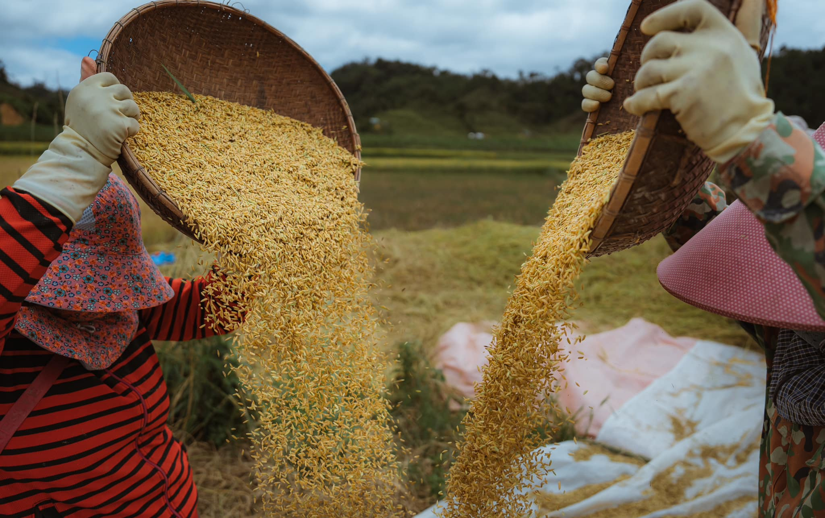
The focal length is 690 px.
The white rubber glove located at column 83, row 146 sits 1.0 m from the camera.
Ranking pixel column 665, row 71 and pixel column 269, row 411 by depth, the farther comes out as pixel column 269, row 411.
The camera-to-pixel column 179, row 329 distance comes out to 1.4 m.
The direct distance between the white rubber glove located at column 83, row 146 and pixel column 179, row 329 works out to 0.5 m.
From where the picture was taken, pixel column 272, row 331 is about 1.2 m away.
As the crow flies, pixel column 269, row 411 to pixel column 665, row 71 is 0.9 m.
